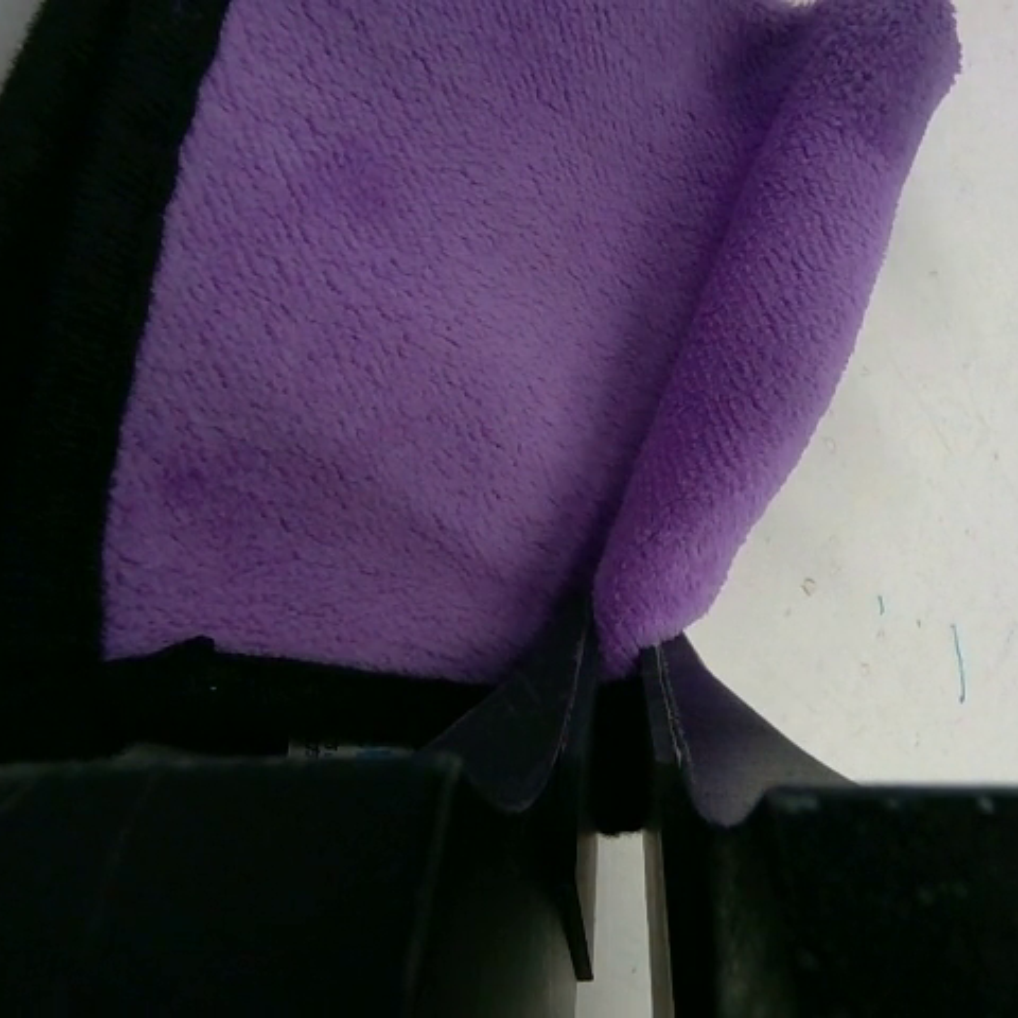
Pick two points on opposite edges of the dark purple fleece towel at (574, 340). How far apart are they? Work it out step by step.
True span ≈ 11.4 cm
Opposite edges: (143, 340), (851, 340)
Span in pixels = 851 − 143 = 708 px
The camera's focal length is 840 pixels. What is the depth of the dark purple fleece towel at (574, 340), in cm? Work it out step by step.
Distance from the camera = focal length × true span ÷ span in pixels = 840 × 11.4 ÷ 708 = 13.5 cm
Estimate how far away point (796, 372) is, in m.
0.15
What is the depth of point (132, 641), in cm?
11.0
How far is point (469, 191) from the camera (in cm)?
14.0
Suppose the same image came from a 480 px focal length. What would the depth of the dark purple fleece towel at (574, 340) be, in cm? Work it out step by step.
Distance from the camera = focal length × true span ÷ span in pixels = 480 × 11.4 ÷ 708 = 7.7 cm
